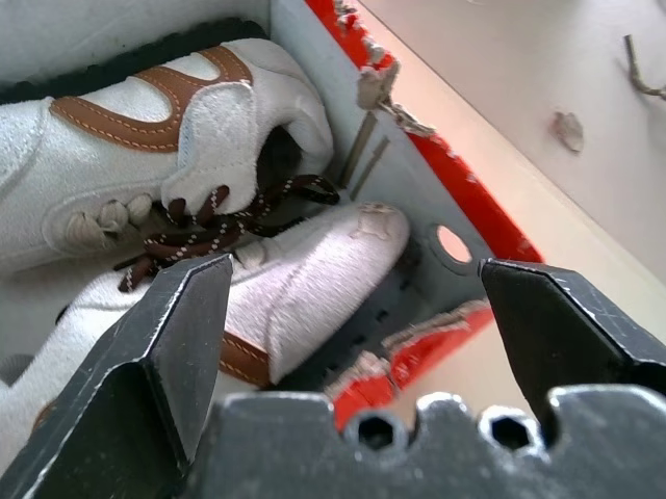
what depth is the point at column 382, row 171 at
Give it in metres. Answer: 0.162 metres
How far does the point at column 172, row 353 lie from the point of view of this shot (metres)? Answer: 0.064 metres
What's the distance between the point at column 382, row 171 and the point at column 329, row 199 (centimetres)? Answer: 2.7 centimetres
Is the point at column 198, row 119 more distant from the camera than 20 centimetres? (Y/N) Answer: N
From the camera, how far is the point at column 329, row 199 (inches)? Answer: 6.9 inches
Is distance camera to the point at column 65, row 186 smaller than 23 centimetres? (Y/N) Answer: Y
